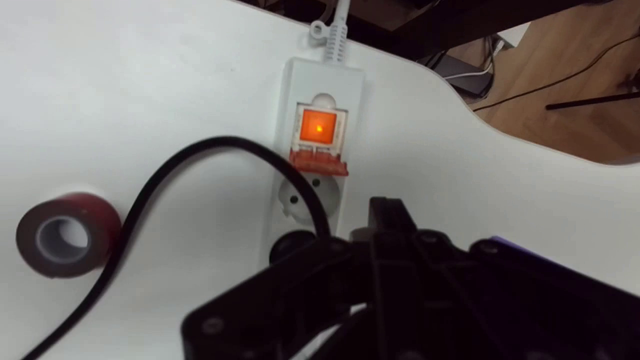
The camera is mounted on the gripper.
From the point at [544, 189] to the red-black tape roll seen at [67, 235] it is 35.9 centimetres.
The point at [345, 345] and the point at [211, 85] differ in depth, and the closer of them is the point at [345, 345].
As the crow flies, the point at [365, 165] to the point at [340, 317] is 16.7 centimetres.
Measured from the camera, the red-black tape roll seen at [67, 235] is 23.3 centimetres away.
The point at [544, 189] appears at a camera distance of 31.0 centimetres.
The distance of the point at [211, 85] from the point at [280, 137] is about 5.7 centimetres.
